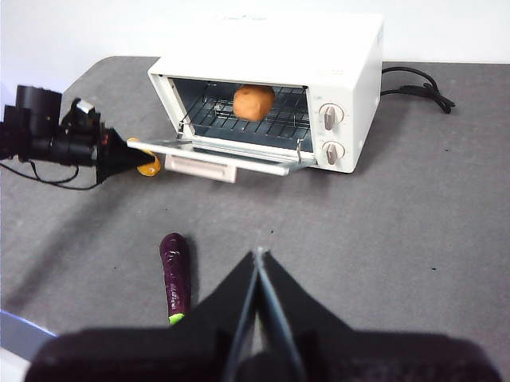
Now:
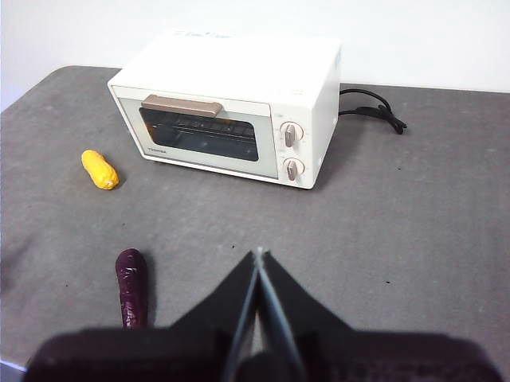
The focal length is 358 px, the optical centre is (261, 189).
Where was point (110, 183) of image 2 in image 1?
[153, 170]
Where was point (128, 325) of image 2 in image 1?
[173, 306]
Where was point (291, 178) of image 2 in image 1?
[330, 162]
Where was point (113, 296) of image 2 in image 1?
[158, 278]
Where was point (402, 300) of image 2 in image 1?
[449, 287]
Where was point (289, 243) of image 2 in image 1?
[329, 229]
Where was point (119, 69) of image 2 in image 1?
[158, 57]
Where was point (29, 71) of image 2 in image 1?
[74, 63]
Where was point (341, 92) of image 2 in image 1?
[384, 71]
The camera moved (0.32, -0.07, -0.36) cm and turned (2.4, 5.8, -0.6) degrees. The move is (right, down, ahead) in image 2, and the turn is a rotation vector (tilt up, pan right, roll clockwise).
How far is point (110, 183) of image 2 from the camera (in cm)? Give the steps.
Match in image 1: (153, 170)
Lens distortion: small
With the camera's turn undone = (153, 170) rotated by (-2.4, -5.8, 0.6) degrees = (112, 183)
Disparity in x = 112 − 110 = 2 px, too small to triangulate
Depth ≈ 70.1 cm
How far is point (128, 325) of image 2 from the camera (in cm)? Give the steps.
Match in image 1: (173, 306)
Lens distortion: small
With the camera's turn undone = (173, 306) rotated by (-2.4, -5.8, 0.6) degrees = (130, 326)
Disparity in x = 130 − 128 = 2 px, too small to triangulate
Depth ≈ 49.9 cm
